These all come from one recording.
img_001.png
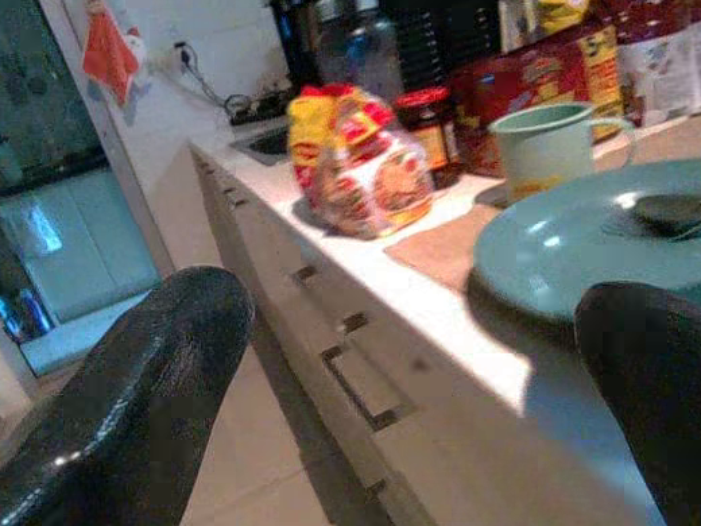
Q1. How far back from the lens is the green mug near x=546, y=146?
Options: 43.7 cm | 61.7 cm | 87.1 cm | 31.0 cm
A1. 43.7 cm

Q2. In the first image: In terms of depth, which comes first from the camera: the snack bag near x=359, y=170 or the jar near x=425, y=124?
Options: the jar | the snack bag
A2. the snack bag

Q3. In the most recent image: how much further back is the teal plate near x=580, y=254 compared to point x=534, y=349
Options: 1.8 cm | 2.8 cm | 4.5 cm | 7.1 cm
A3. 7.1 cm

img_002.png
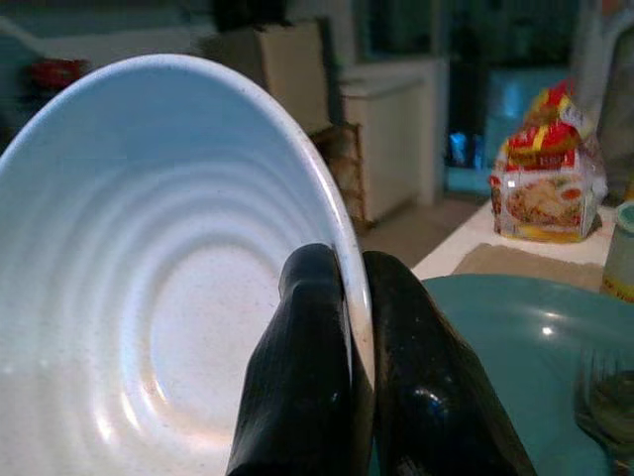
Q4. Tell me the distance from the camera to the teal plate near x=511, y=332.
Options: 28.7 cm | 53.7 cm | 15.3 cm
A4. 28.7 cm

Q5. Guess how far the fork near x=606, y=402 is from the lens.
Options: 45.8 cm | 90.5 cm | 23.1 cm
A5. 23.1 cm

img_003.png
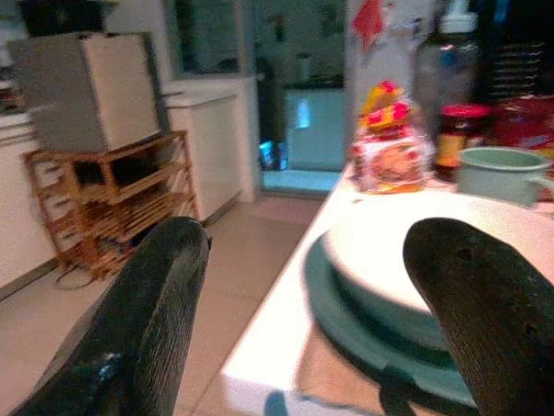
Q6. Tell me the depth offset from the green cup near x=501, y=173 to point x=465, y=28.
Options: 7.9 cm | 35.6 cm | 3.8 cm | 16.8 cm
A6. 16.8 cm

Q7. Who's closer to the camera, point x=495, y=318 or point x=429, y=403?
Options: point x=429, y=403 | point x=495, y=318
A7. point x=495, y=318

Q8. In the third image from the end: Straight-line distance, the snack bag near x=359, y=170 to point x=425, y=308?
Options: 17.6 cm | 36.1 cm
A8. 17.6 cm

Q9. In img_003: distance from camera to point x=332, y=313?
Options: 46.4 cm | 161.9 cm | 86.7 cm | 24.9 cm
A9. 24.9 cm

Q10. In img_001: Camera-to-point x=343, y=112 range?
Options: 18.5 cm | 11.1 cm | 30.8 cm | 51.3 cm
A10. 51.3 cm

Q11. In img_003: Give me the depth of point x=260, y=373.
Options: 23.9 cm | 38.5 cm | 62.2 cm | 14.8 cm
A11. 23.9 cm

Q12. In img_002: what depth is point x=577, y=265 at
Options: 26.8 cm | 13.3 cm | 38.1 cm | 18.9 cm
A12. 38.1 cm

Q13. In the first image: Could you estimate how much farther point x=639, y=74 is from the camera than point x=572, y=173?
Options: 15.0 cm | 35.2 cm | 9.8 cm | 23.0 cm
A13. 15.0 cm

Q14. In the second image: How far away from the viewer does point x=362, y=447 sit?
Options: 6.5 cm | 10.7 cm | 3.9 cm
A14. 6.5 cm

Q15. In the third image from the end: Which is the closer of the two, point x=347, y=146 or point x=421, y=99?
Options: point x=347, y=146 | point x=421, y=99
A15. point x=347, y=146

